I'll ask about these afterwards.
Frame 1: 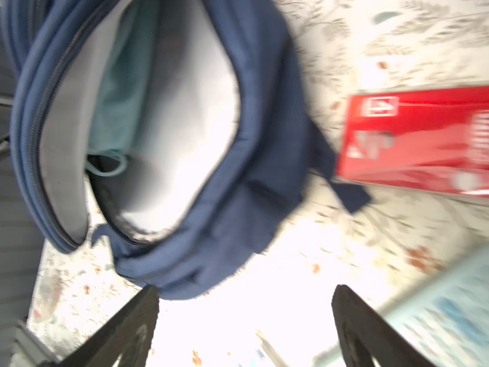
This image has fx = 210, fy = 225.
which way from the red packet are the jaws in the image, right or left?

left

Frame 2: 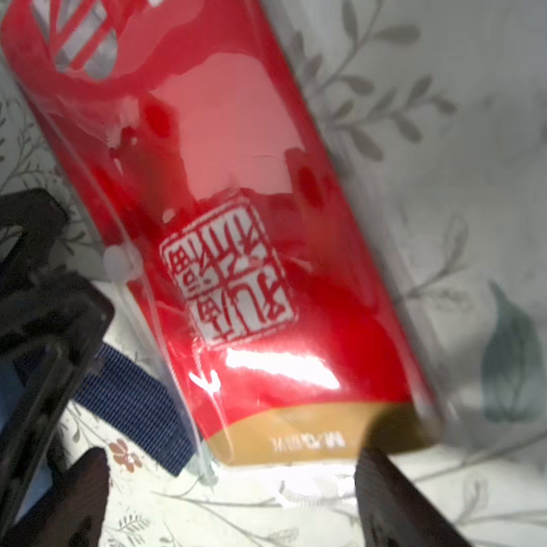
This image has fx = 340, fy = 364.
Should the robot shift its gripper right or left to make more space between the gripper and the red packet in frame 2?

right

